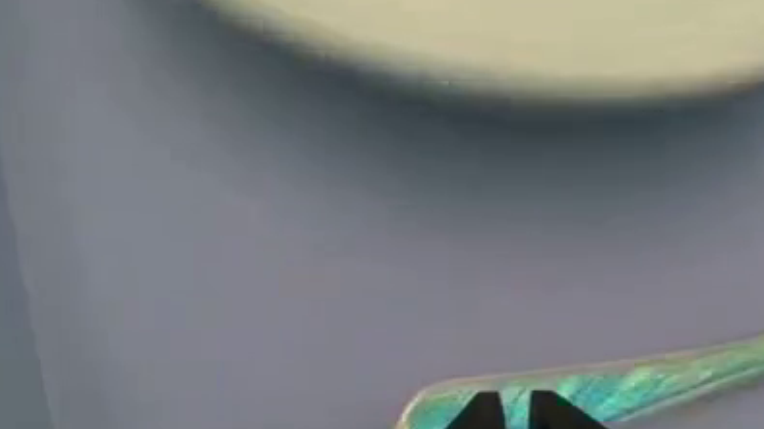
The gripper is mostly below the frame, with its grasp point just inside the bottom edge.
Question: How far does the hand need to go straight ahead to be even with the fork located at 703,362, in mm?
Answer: 23

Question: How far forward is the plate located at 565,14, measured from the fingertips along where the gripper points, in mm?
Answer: 81

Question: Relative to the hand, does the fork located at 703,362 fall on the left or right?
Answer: right

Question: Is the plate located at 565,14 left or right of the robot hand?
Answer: right

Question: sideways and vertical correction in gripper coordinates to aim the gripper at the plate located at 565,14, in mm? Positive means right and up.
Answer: (19, 70)

